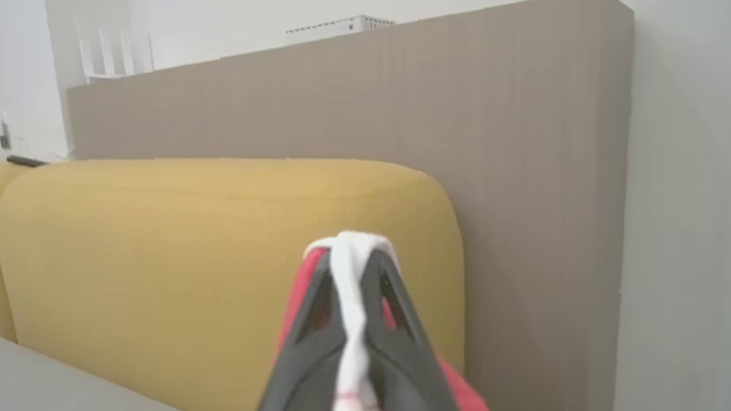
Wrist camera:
Let me know the depth of point 332,114. Reply in plain English.
Point 332,114 sits 94.1 cm from the camera.

State how much farther from the camera point 631,135 is than point 194,218. Reply in plain English.
In this image, point 631,135 is behind point 194,218 by roughly 13.4 cm.

Which sits closer to the camera, point 76,342 or point 579,78, in this frame? Reply in plain English.
Between point 76,342 and point 579,78, the lens is nearest to point 579,78.

